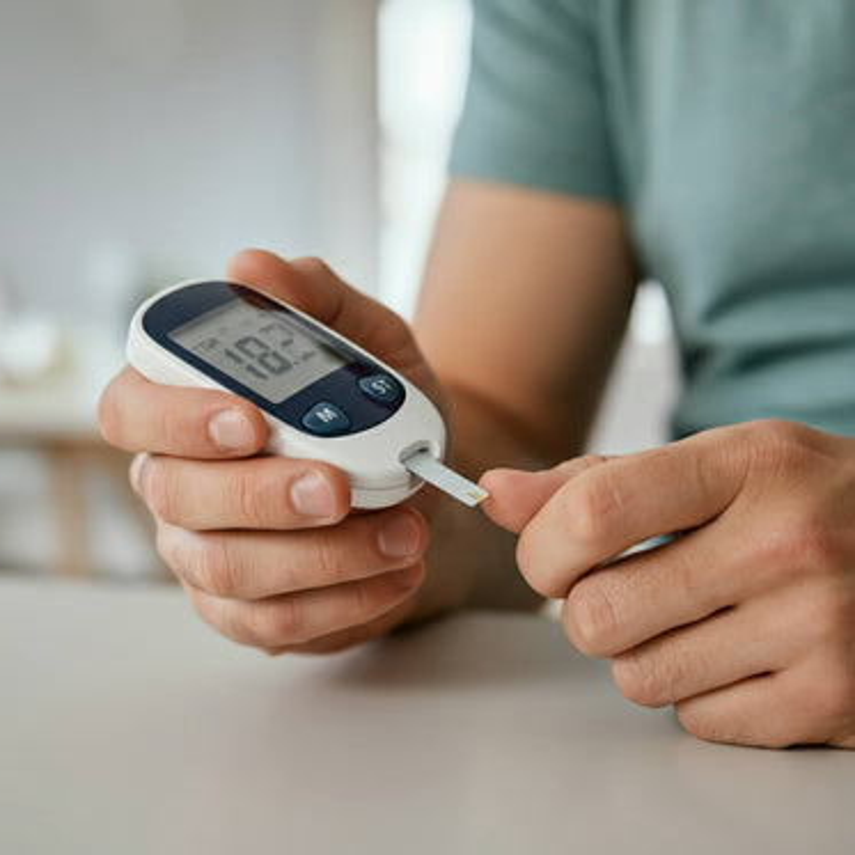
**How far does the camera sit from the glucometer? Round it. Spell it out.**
Seventeen inches.

